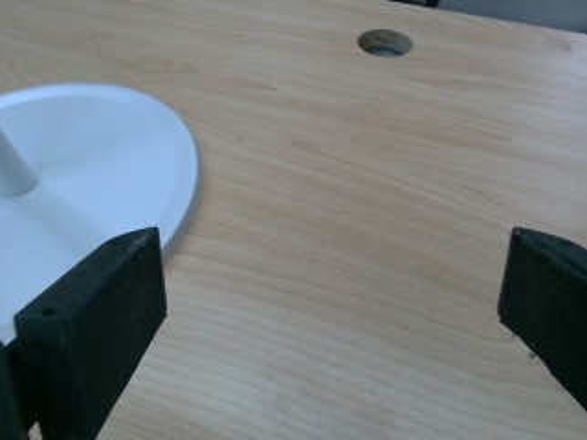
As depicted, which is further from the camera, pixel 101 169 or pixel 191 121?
pixel 191 121

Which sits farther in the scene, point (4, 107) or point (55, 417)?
point (4, 107)

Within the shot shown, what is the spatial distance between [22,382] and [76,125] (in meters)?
0.25

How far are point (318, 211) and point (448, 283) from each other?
83mm

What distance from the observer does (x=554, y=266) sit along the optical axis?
0.257ft

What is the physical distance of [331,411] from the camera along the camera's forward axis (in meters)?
0.17

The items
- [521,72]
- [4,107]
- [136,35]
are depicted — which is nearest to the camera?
[4,107]

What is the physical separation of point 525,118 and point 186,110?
253 millimetres

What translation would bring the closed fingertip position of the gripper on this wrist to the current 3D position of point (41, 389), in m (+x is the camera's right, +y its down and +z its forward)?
(-0.049, 0.020, -0.051)

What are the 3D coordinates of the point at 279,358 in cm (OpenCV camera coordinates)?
(-0.6, 6.4, 18.5)

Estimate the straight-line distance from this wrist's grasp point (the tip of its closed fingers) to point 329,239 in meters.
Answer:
0.11

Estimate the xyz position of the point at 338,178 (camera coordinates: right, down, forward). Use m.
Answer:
(0.029, -0.026, 0.255)

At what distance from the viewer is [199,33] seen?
0.37 m

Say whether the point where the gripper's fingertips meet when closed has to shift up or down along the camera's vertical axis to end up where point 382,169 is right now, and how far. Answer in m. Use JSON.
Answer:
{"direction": "up", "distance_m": 0.039}

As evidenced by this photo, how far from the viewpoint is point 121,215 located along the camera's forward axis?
225mm

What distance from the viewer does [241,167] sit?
0.861 ft

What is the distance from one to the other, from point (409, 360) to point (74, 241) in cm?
18.3

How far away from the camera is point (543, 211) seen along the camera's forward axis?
9.33 inches

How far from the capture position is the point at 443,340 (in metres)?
0.19

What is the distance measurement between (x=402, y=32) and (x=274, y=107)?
164 millimetres

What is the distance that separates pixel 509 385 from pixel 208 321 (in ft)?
0.47

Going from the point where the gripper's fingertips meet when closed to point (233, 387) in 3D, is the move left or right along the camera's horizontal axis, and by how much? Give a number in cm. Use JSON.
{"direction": "left", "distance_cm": 3.7}

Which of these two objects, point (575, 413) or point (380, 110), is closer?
point (575, 413)

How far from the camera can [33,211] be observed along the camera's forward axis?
22.6 cm

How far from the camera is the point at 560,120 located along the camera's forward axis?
0.952 ft

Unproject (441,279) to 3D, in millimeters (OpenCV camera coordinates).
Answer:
(78, 31, 209)

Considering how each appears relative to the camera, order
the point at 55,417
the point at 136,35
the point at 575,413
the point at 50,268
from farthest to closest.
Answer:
the point at 136,35 > the point at 50,268 > the point at 575,413 > the point at 55,417
